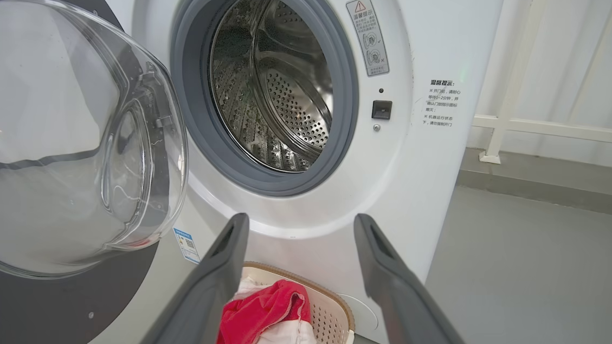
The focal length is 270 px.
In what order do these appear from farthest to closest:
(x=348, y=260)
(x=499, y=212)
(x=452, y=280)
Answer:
1. (x=499, y=212)
2. (x=452, y=280)
3. (x=348, y=260)

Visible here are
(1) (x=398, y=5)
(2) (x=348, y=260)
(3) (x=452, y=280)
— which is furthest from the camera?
(3) (x=452, y=280)

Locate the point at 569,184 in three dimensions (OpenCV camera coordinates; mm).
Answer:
(920, 43, 946)

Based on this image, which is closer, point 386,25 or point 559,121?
point 386,25

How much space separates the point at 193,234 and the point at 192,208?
0.304 ft

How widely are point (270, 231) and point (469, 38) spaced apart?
400mm

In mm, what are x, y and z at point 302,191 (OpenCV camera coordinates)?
(-8, 33, 444)

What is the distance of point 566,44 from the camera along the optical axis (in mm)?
1000

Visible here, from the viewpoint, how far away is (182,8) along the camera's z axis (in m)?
0.402

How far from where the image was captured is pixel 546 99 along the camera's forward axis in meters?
1.083

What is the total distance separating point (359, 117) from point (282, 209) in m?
0.217

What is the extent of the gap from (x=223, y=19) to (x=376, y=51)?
0.271 meters

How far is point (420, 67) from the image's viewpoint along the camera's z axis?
0.936 feet

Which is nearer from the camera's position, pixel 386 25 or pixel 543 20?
pixel 386 25

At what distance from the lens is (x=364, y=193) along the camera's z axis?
389mm

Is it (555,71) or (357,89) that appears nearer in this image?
(357,89)

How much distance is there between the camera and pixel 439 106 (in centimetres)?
29.0

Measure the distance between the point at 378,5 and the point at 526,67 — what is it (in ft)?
3.644

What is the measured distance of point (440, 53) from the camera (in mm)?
273

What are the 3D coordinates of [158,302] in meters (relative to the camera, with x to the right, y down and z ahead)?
(-0.371, 0.325, 0.614)

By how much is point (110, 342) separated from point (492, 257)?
3.215 ft

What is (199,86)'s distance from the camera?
1.642ft

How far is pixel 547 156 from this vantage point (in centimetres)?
115.3
